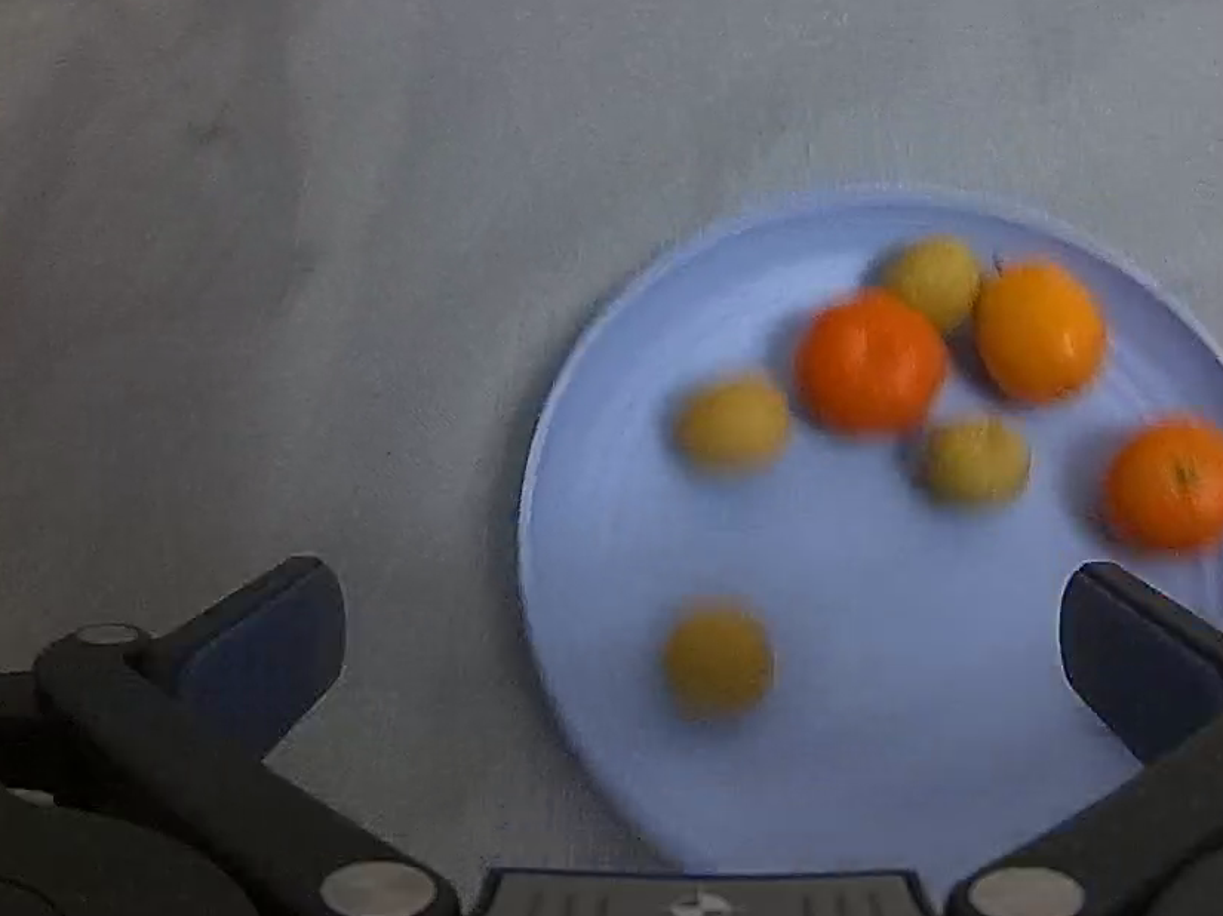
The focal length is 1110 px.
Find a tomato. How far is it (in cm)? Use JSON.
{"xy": [869, 360], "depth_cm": 27.0}
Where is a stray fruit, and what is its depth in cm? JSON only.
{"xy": [976, 461], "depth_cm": 26.5}
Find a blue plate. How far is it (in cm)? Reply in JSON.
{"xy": [927, 735], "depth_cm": 24.3}
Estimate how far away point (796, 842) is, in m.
0.228
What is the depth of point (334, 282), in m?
0.306
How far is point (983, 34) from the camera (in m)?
0.371
